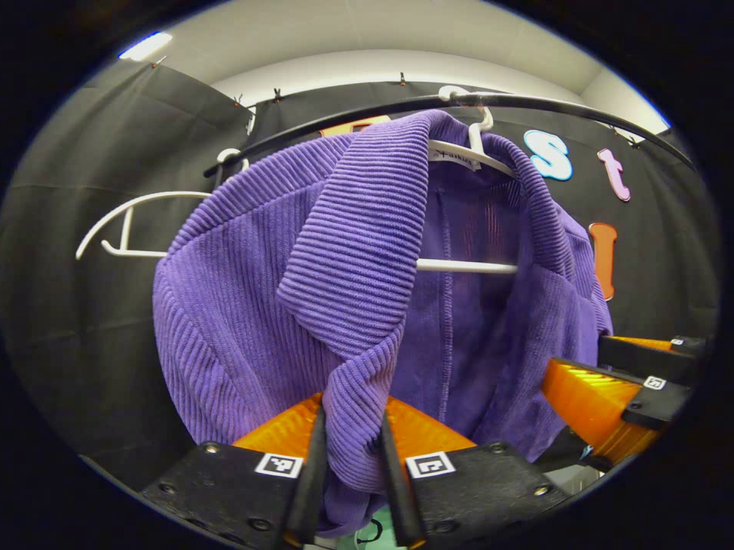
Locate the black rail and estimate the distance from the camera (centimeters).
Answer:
(340,118), 21.2 centimeters

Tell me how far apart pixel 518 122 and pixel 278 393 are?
3.627 ft

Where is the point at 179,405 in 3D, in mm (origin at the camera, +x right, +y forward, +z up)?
(-98, 82, -78)

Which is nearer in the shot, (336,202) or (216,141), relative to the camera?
(336,202)

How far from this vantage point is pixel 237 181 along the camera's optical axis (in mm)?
108

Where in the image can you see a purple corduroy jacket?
(265, 305)

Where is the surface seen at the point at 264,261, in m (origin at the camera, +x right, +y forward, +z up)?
(-0.051, 0.114, 0.008)

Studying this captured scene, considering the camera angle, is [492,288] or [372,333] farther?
[492,288]

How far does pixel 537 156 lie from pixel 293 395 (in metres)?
0.972

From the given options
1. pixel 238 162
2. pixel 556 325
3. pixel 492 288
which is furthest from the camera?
pixel 238 162

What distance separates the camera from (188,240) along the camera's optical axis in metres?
0.098

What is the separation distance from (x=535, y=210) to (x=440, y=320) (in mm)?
131

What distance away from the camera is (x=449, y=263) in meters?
0.152

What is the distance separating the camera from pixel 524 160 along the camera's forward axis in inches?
5.63

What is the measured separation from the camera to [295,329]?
116 mm

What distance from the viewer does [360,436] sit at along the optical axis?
0.280 feet

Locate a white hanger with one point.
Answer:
[471, 156]

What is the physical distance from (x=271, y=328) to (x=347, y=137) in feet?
0.429

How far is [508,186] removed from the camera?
0.564ft

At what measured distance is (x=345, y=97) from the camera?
2.656ft
